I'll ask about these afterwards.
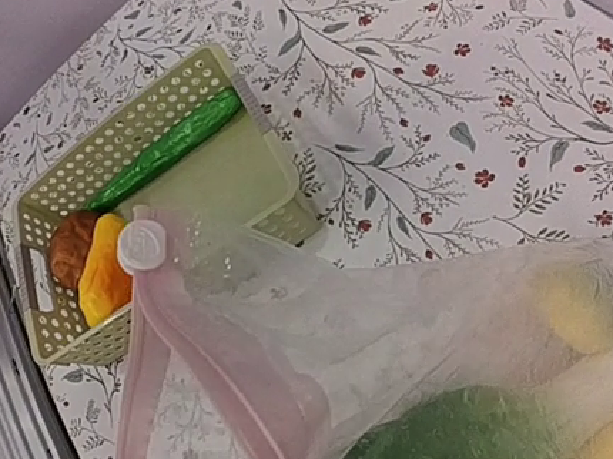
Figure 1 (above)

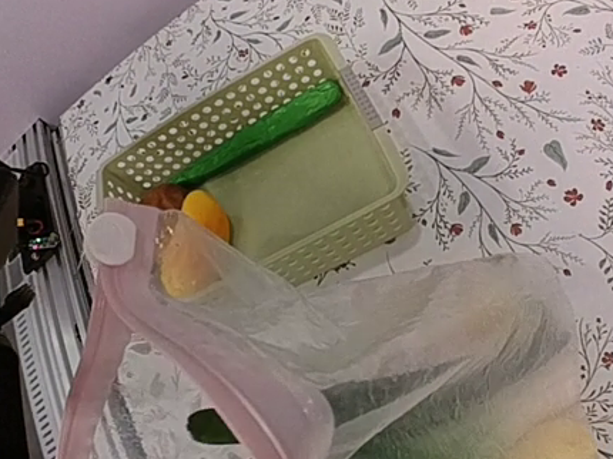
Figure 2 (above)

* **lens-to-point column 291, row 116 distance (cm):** 50.0
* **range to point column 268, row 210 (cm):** 49.5
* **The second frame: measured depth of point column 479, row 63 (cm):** 47.0
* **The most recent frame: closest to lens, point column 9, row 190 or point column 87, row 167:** point column 9, row 190
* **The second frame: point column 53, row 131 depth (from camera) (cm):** 76.6
